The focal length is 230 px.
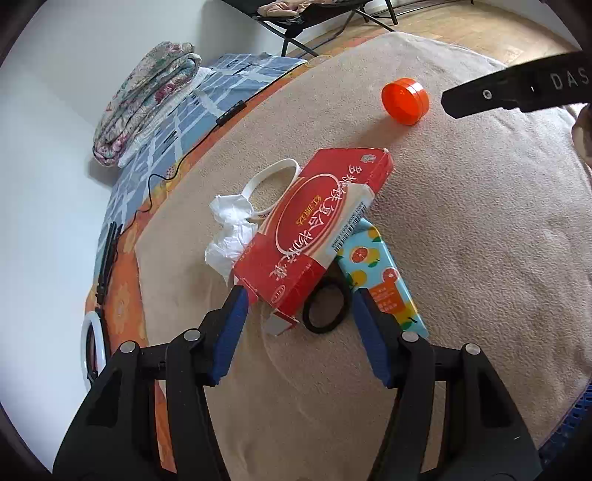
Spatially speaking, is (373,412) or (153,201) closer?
(373,412)

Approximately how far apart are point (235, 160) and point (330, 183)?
17.1 centimetres

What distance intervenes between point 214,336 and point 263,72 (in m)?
0.626

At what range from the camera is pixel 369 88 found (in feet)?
0.761

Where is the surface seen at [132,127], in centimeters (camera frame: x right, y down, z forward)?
(-77.5, -50.0, 77.9)

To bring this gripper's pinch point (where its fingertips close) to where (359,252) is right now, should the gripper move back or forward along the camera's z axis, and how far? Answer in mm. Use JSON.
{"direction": "forward", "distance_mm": 19}

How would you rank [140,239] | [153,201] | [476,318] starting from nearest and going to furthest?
[476,318] < [140,239] < [153,201]

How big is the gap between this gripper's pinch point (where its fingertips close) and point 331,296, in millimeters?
33

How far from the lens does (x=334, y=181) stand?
15.6 centimetres

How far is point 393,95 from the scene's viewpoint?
167 mm

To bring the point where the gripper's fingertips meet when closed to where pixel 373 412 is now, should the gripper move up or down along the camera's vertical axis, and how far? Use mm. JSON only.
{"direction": "down", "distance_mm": 79}

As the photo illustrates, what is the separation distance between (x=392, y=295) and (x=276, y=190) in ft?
0.477

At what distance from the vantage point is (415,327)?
116 millimetres

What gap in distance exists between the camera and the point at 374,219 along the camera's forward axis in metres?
0.163

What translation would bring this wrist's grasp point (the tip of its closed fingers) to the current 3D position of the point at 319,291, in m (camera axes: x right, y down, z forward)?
(0.016, 0.006, 0.026)

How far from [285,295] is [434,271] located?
0.317ft

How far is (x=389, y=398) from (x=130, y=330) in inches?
14.58

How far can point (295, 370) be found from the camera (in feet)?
0.460

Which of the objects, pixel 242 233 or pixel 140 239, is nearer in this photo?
pixel 242 233

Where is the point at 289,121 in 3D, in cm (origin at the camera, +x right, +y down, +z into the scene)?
(-0.9, -14.2, 26.5)

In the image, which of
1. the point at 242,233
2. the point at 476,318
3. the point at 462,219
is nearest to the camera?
the point at 476,318

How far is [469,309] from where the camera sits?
0.106m

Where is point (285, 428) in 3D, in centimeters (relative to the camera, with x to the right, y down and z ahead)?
(-0.8, 14.4, 12.1)

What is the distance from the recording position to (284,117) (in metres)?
0.272

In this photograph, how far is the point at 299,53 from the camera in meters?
1.164

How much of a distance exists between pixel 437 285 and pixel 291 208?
0.377 feet
